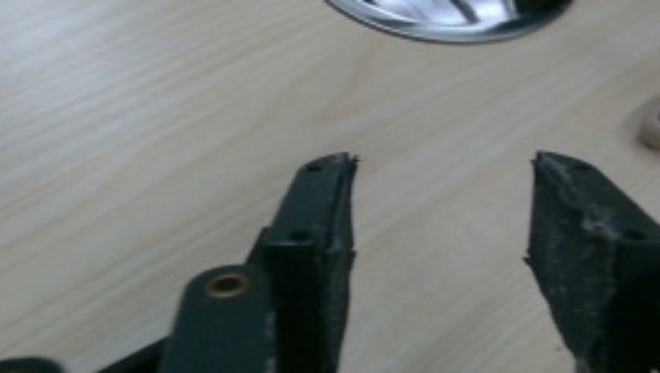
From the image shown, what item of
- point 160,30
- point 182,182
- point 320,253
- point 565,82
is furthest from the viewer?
point 160,30

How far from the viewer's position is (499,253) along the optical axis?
16.8 centimetres

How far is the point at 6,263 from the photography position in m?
0.17

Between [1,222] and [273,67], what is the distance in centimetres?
10.6

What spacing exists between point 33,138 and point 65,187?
0.090 ft

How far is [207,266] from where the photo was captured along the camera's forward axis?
6.67 inches

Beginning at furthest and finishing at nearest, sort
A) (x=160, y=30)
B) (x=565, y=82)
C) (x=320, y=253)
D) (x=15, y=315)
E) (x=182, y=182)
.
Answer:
(x=160, y=30) > (x=565, y=82) > (x=182, y=182) > (x=15, y=315) > (x=320, y=253)

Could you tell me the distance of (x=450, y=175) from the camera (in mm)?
187

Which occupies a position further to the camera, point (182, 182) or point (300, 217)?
point (182, 182)

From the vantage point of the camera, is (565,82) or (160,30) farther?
(160,30)

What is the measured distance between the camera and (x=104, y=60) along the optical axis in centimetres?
22.4

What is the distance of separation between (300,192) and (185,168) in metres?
0.11

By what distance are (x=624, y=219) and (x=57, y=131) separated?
192 mm

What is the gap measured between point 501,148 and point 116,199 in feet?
0.44

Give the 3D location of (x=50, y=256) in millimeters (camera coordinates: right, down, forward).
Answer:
(-83, 21, 173)

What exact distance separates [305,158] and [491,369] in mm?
93

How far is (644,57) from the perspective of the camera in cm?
22.1

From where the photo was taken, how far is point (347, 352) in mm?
153

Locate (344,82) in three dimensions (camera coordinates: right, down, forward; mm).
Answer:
(6, -42, 215)

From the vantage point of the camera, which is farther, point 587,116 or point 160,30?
point 160,30

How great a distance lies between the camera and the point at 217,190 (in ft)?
0.61

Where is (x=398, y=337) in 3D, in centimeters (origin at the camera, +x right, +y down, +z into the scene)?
(2.0, 4.3, 15.4)

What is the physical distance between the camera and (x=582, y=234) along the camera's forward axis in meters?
0.07
